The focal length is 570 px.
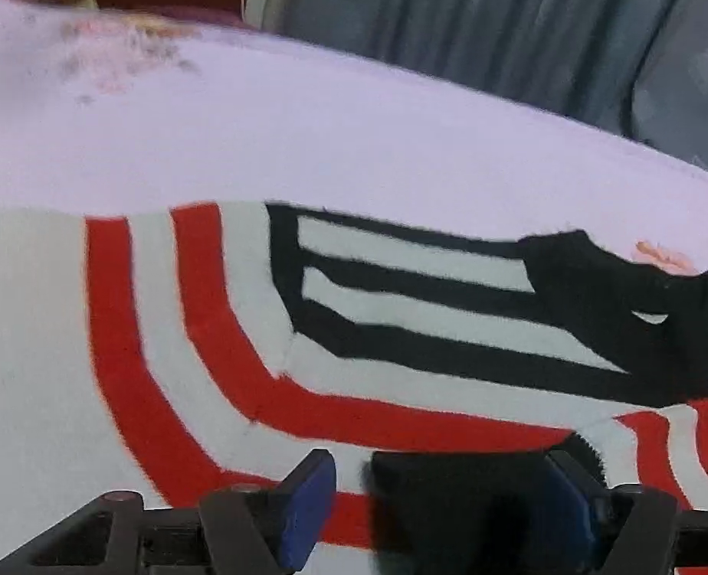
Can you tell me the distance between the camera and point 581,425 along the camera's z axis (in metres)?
0.204

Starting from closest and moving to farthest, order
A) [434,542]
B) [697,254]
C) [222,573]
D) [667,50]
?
[222,573], [434,542], [697,254], [667,50]

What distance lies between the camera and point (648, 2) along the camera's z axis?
1.171 metres

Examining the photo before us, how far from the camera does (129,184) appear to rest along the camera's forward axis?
0.283 metres

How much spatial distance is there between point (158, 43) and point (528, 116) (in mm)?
331

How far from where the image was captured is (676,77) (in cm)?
124.2

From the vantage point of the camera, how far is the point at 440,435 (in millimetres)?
189

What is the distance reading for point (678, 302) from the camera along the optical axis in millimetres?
284

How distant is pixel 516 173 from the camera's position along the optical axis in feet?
1.228

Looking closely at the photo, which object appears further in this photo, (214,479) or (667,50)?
(667,50)

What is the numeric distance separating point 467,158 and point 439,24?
113.0 centimetres

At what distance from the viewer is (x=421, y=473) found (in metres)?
0.171

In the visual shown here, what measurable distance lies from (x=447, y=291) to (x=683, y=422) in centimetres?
12.0

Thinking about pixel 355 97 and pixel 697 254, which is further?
pixel 355 97

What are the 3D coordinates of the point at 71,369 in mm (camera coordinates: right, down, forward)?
(-102, 27, 186)

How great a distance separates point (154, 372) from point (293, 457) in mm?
59

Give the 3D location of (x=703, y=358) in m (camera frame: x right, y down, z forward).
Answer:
(0.176, 0.035, 0.250)

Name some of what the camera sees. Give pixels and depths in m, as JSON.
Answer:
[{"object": "black cuff", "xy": [449, 530], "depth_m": 0.149}, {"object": "striped sweater", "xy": [57, 393], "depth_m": 0.177}, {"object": "bedsheet", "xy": [364, 132], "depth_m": 0.379}]
